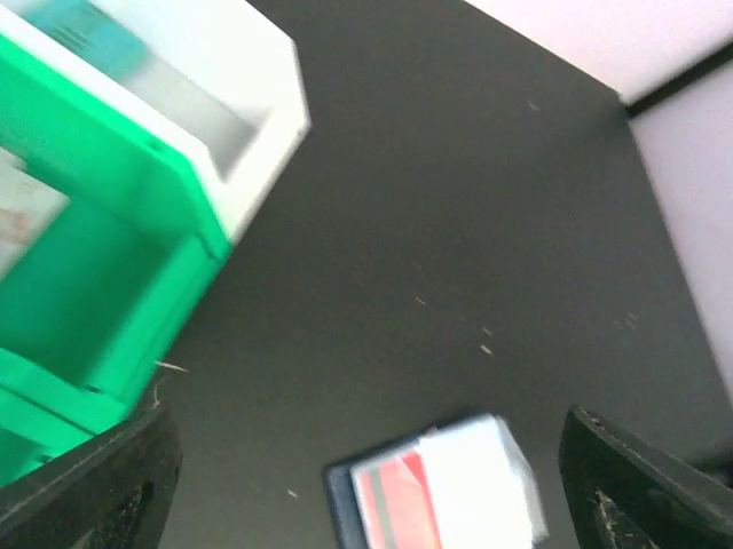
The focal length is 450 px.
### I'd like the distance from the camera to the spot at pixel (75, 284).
about 239 mm

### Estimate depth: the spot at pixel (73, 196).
about 252 mm

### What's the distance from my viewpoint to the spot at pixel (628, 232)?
about 639 mm

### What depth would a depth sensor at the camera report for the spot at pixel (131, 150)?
about 210 mm

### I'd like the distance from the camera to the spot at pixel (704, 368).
about 627 mm

